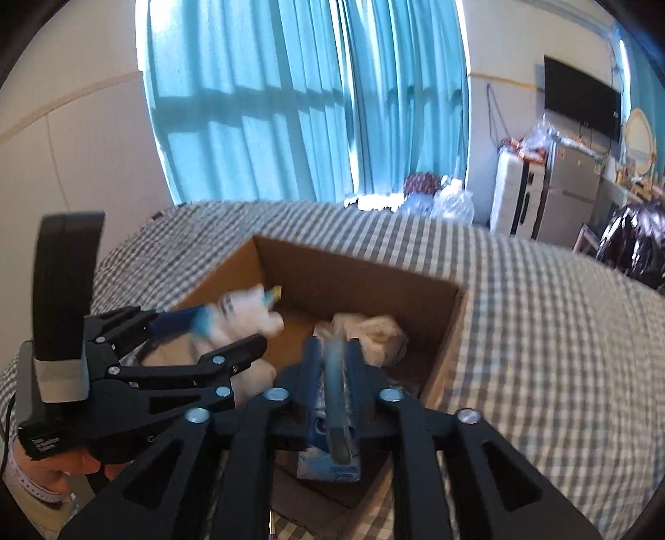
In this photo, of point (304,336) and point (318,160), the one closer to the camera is point (304,336).
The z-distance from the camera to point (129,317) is 14.4 cm.
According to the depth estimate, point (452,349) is 14.6 cm from the camera.
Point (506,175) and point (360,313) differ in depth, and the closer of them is point (360,313).
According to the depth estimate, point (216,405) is 10.0 cm from the camera.
